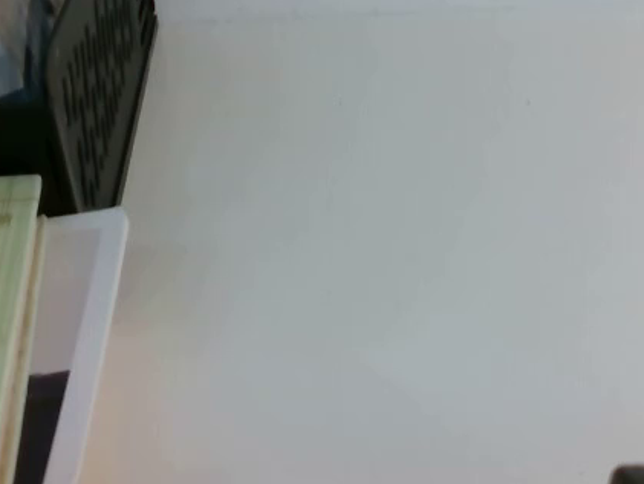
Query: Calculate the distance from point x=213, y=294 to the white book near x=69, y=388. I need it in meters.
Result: 0.110 m
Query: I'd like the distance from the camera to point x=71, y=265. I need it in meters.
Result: 0.322 m
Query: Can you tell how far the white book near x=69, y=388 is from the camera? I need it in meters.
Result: 0.278 m
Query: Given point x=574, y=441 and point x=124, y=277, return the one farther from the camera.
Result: point x=124, y=277
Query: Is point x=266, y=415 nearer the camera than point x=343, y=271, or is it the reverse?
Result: point x=266, y=415
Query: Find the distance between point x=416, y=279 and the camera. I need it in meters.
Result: 0.388 m
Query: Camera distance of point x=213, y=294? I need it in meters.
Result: 0.381 m
